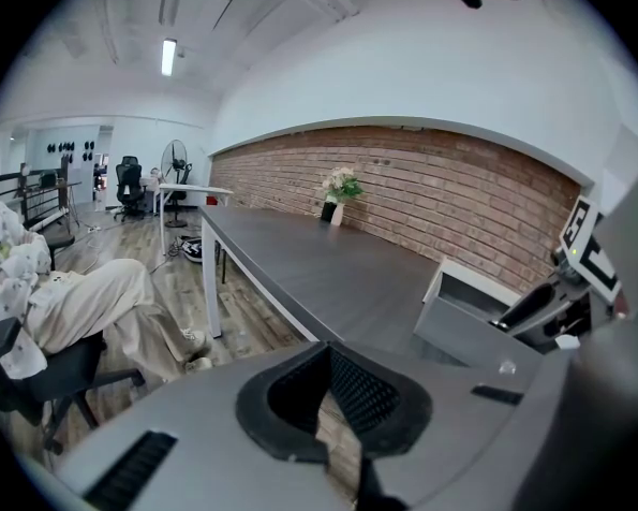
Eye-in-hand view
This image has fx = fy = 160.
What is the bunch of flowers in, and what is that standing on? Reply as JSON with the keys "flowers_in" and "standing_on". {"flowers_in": "vase", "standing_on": "long dark-topped table"}
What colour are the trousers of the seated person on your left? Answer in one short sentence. The trousers are beige.
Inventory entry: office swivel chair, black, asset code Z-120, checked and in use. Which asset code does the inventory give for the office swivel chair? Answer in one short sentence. The asset code is Z-120.
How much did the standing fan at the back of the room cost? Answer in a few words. Can't tell from the photo.
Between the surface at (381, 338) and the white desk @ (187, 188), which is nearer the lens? The surface at (381, 338) is in front.
